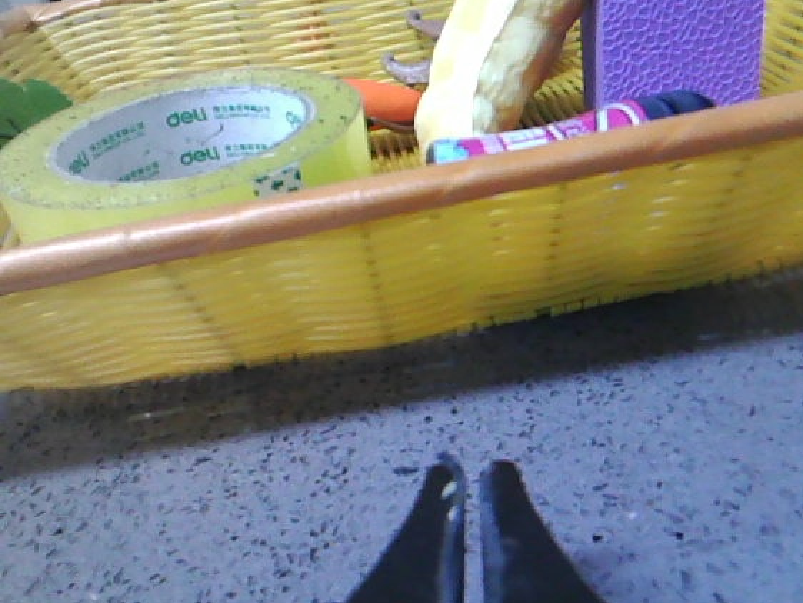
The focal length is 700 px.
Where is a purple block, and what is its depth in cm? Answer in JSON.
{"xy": [672, 43], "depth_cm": 26.8}
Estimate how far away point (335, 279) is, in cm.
16.3
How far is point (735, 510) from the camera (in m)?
0.16
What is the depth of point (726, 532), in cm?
15.4
